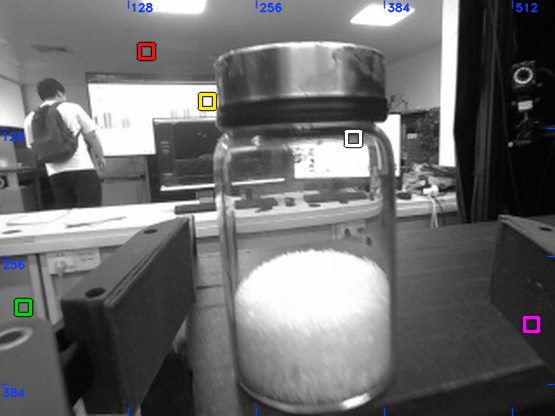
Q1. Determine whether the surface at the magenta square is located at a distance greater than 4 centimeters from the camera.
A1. Yes

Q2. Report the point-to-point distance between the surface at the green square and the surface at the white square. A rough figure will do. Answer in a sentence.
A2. From the surface at the green square to the surface at the white square it is 151 centimeters.

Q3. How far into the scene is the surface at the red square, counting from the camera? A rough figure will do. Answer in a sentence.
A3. The surface at the red square has a depth from the camera of 405 centimeters.

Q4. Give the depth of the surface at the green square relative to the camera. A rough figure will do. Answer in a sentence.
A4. The camera sees the surface at the green square at a depth of 130 centimeters.

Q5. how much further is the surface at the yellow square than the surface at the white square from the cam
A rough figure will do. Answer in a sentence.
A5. From the viewpoint, the surface at the yellow square is farther than the surface at the white square by approximately 345 centimeters.

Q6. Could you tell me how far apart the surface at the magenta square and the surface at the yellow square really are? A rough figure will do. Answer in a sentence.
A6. The vector from the surface at the magenta square to the surface at the yellow square has a length of 368 centimeters.

